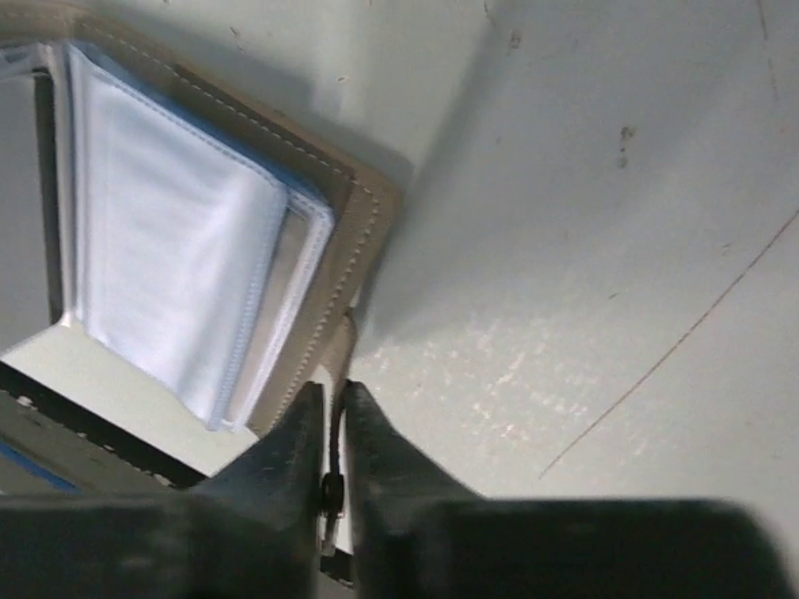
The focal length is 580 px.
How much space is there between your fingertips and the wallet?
~3.2 in
